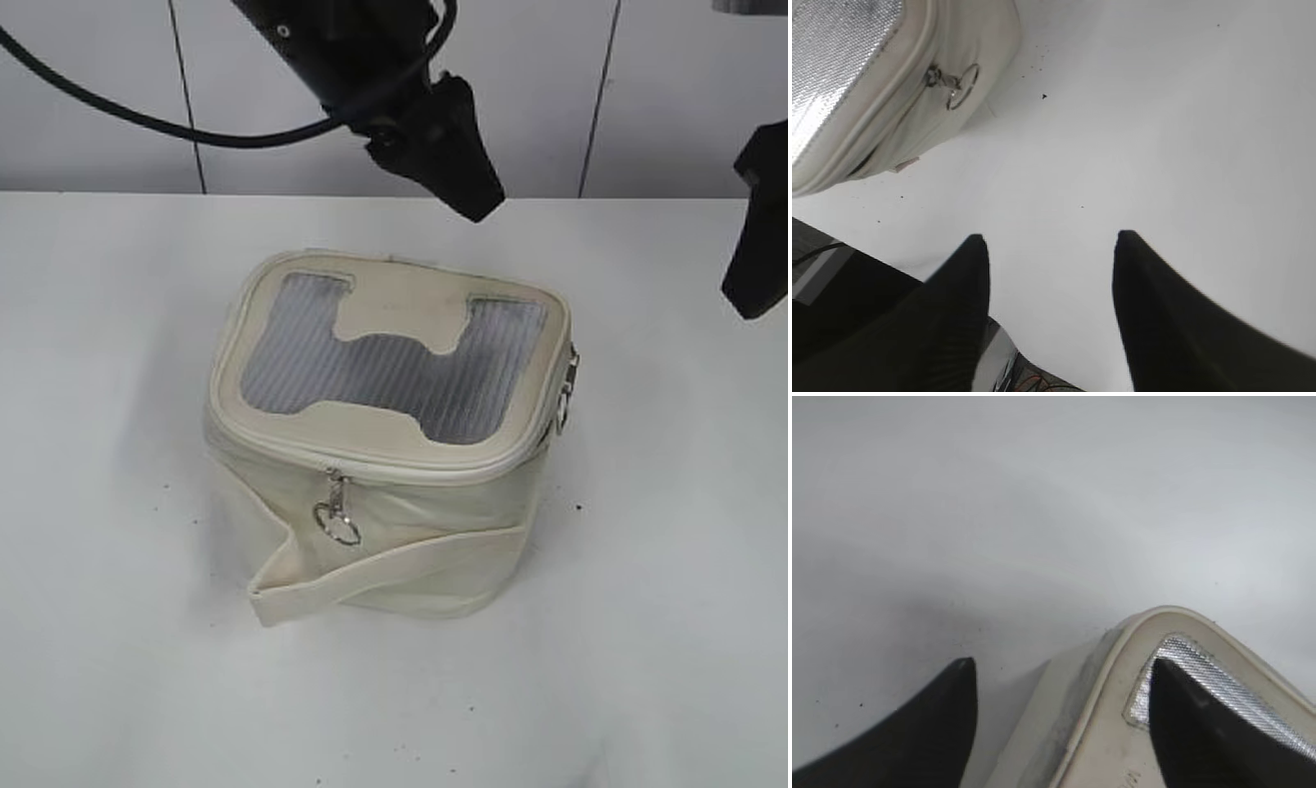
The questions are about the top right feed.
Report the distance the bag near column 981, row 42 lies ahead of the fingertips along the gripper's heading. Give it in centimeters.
15.7cm.
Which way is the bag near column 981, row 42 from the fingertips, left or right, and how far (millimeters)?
39mm to the left.
